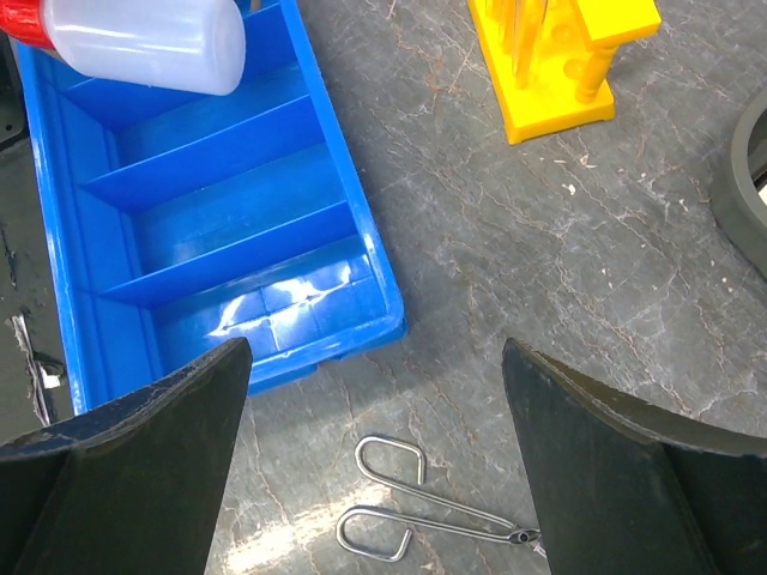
Question: How far does the yellow test-tube rack @ [549, 50] sit to either side of the jaws?
Answer: Around 130 mm to the right.

Question: Give the straight-line distance between the blue divided bin @ [209, 221] and the tool tip.
Answer: The blue divided bin @ [209, 221] is 271 mm away.

Question: Would the gripper still be short of the yellow test-tube rack @ [549, 50] after advancing 100 mm in the direction it points? Answer yes or no.
Answer: yes

